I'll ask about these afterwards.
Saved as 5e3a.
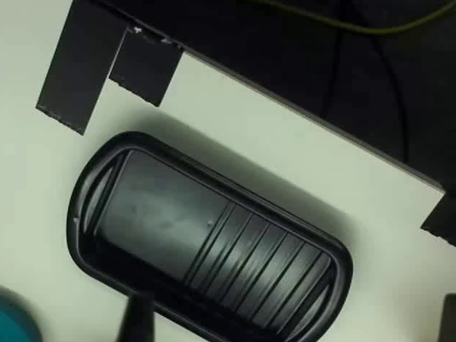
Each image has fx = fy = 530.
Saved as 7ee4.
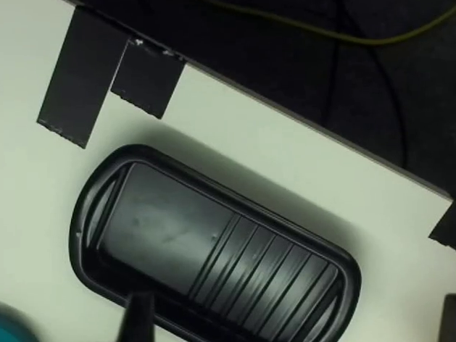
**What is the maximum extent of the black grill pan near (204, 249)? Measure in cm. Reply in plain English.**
It's about 25.7 cm long.

